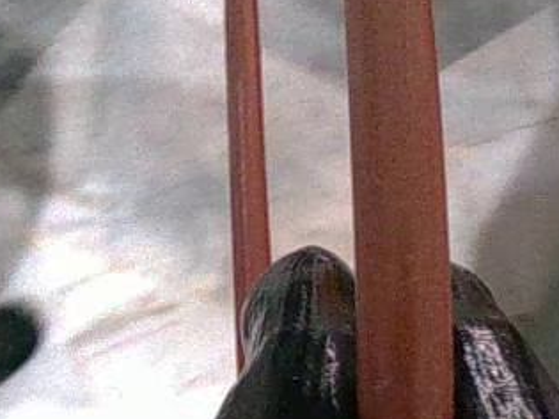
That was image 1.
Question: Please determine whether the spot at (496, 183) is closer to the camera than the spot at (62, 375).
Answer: No.

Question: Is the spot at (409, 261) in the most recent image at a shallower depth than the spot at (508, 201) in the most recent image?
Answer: Yes.

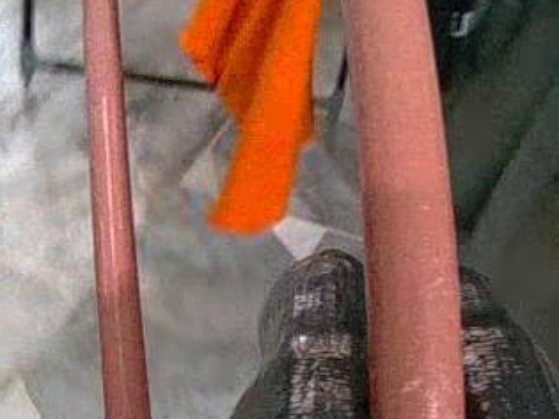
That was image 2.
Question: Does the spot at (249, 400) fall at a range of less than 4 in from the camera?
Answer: Yes.

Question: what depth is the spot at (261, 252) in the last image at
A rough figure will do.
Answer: 43 in.

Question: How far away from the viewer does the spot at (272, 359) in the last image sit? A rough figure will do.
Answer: 3 in.

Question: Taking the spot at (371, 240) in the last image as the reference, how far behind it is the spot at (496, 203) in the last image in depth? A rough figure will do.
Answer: 36 in.

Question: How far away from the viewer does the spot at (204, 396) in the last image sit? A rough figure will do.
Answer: 35 in.

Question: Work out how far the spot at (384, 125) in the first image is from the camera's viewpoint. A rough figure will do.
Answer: 3 in.

